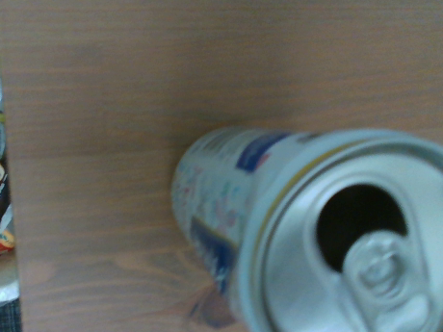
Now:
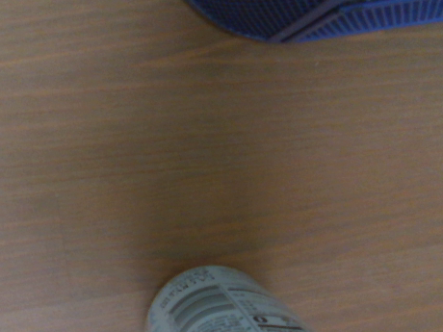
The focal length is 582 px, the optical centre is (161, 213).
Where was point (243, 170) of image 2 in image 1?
[282, 37]
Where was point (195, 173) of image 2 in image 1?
[234, 36]
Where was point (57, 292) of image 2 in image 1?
[92, 142]
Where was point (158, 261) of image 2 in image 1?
[191, 121]
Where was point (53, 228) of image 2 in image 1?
[93, 78]
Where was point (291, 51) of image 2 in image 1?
out of view
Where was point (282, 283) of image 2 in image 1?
hidden
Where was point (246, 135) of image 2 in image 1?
[288, 1]
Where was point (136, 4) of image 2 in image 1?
out of view
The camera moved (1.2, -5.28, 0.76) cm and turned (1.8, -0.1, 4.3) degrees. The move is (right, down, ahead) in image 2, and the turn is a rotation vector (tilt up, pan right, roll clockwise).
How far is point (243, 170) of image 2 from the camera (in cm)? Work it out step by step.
In image 1: (282, 37)
Lens distortion: small
Corrected for the turn = (282, 37) rotated by (-1.8, 0.1, -4.3) degrees = (269, 48)
Shift in y = 48 - 170 = -122 px
Pixels from centre = 48 - 213 = -165 px
Depth = (focal length · move down - pixels from centre · move ahead) / shift = (582 · (-5.28) - (-165) · 0.76) / (-122) = (-3072.96 - (-125.4)) / (-122) = -2947.56 / (-122) = 24.2 cm
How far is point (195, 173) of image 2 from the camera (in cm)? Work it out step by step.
In image 1: (234, 36)
Lens distortion: small
Corrected for the turn = (234, 36) rotated by (-1.8, 0.1, -4.3) degrees = (222, 51)
Shift in y = 51 - 173 = -122 px
Pixels from centre = 51 - 213 = -162 px
Depth = (focal length · move down - pixels from centre · move ahead) / shift = (582 · (-5.28) - (-162) · 0.76) / (-122) = (-3072.96 - (-123.12)) / (-122) = -2949.84 / (-122) = 24.2 cm
